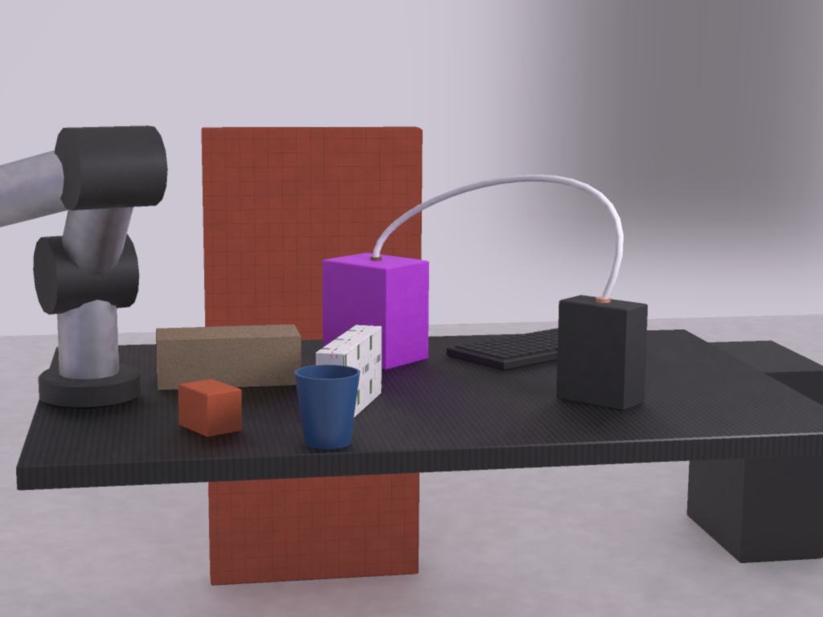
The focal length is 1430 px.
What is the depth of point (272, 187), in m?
3.271
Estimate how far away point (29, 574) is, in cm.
348.9
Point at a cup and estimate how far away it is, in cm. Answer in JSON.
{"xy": [327, 404], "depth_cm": 170.5}
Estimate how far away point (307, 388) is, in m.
1.706
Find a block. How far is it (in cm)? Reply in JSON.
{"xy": [210, 407], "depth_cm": 176.3}
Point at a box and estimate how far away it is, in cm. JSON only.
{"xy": [228, 355], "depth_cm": 201.4}
